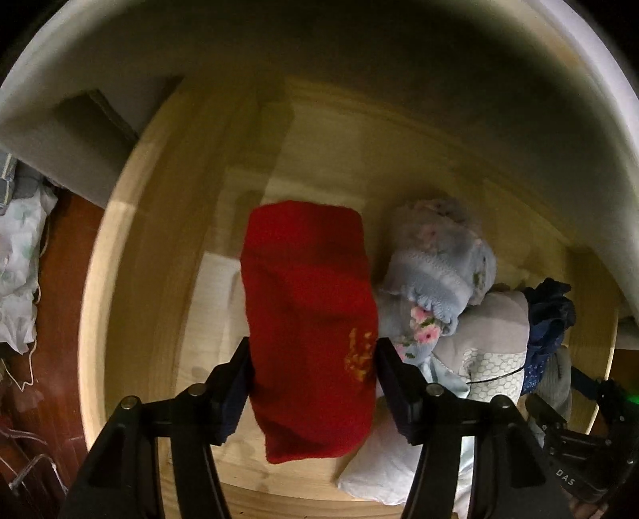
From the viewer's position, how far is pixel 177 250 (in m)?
0.104

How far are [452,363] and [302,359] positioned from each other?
87mm

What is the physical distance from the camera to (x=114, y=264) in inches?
2.40

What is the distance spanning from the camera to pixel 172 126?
6.8 cm

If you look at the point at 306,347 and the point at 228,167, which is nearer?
the point at 306,347

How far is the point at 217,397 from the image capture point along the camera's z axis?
0.232 feet

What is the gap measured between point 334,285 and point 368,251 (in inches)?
2.13

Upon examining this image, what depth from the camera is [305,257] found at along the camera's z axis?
3.96 inches

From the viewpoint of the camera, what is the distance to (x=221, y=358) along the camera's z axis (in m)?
0.126

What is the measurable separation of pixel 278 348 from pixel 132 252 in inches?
2.69

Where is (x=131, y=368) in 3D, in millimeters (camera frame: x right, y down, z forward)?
(-80, 40, 78)

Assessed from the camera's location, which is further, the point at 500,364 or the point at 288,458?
the point at 500,364

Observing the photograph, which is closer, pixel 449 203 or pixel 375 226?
pixel 449 203

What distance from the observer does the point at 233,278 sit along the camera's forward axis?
0.131 meters

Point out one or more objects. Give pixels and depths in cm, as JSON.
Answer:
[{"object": "drawer", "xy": [132, 256], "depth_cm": 7.0}]

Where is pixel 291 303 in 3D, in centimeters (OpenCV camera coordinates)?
(-1.0, 1.1, 9.7)

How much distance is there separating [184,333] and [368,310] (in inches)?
4.05

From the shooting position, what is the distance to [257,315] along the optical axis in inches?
3.92
